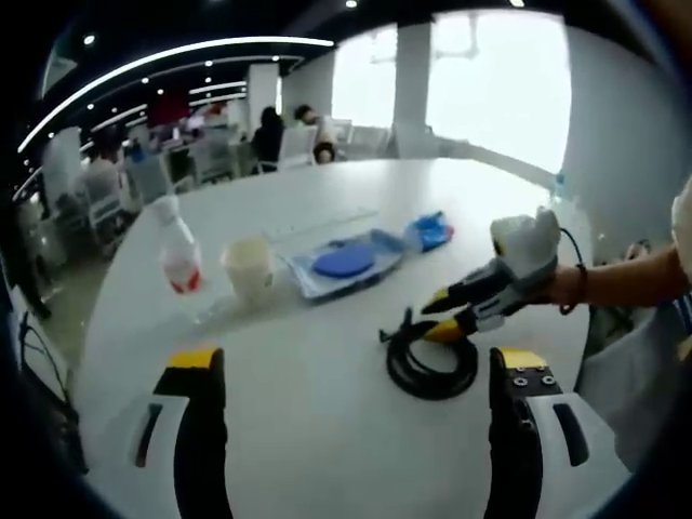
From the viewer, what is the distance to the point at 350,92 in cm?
326.8

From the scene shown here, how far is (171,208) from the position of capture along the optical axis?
18.6cm

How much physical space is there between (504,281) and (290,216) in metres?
0.479

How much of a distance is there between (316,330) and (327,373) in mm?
63

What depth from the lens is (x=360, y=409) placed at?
7.51 inches

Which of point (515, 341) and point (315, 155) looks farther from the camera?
point (315, 155)

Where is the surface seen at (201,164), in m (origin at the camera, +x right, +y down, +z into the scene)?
(-1.854, -1.079, 2.165)

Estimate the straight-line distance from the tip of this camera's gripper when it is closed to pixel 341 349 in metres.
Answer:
0.142

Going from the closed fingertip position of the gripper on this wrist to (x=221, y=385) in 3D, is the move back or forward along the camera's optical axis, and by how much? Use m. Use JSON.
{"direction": "back", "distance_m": 0.052}

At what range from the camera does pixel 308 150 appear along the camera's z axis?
2110 mm

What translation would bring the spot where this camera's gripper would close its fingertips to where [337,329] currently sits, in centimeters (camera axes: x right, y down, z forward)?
(-1.9, 4.4, 15.4)

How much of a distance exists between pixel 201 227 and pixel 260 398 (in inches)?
18.77

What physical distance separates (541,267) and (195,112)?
605.3 cm

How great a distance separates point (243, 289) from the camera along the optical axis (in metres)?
0.267

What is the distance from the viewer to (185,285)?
0.216 meters

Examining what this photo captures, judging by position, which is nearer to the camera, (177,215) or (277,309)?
(177,215)

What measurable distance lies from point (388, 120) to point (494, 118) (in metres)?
1.649

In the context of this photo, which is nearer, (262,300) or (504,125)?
(262,300)

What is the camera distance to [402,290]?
0.344 metres

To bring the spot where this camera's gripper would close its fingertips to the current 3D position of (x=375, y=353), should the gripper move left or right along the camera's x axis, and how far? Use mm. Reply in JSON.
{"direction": "right", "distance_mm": 27}

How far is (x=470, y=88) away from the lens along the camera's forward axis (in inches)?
68.00

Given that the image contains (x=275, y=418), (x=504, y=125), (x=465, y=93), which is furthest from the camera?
(x=465, y=93)

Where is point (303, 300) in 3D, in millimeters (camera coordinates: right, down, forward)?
(-74, 65, 318)

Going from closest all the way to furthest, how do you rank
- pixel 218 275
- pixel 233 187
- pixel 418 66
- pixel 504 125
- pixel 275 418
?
pixel 275 418 < pixel 218 275 < pixel 233 187 < pixel 504 125 < pixel 418 66

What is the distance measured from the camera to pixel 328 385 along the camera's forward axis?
0.212m

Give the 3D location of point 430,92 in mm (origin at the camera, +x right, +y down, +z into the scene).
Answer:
(911, -1945, 2146)

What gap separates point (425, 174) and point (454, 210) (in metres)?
0.461
